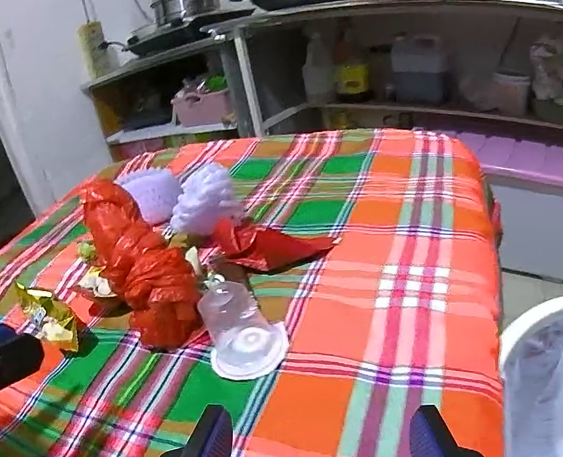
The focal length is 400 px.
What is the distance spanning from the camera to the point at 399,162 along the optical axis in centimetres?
41.6

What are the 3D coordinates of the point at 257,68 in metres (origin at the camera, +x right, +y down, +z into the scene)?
(-0.075, -0.475, 1.123)

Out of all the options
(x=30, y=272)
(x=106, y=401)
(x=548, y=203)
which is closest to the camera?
(x=106, y=401)

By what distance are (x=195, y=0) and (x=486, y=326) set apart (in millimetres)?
1359

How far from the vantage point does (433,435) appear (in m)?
0.09

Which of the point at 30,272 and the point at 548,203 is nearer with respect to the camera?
the point at 30,272

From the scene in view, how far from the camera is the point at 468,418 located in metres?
0.15

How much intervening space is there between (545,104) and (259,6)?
2.789ft

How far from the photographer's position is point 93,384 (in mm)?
219

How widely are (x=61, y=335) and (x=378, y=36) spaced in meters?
1.23

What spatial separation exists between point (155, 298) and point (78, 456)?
10.3 cm

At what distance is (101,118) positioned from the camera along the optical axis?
4.786 ft

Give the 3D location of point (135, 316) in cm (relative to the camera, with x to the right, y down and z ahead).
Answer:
(-9.1, 5.1, 23.4)

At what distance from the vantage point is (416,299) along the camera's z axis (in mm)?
227

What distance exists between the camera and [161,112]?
4.576 ft

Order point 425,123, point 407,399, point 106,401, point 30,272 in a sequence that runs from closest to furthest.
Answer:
point 407,399
point 106,401
point 30,272
point 425,123

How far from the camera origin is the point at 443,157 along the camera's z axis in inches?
16.23

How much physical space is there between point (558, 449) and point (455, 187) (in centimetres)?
29.5

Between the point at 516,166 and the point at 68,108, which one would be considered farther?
the point at 68,108

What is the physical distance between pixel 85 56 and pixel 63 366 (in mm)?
1448

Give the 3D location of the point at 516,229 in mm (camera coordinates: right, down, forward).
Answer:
(588, -22, 899)

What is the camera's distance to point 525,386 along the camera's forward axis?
26.5cm

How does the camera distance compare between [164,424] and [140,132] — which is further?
[140,132]
